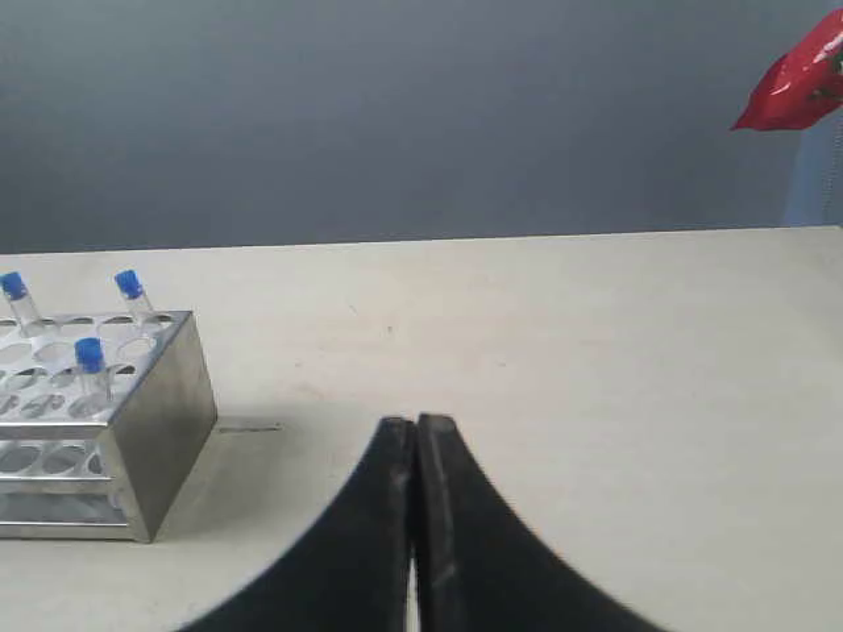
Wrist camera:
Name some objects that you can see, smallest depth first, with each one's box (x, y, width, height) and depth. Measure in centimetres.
1. blue capped test tube: [75, 337, 37, 78]; 34.2 cm
2. metal test tube rack: [0, 312, 216, 230]; 34.8 cm
3. blue capped test tube: [115, 270, 43, 58]; 40.4 cm
4. red plastic bag: [732, 9, 111, 121]; 62.4 cm

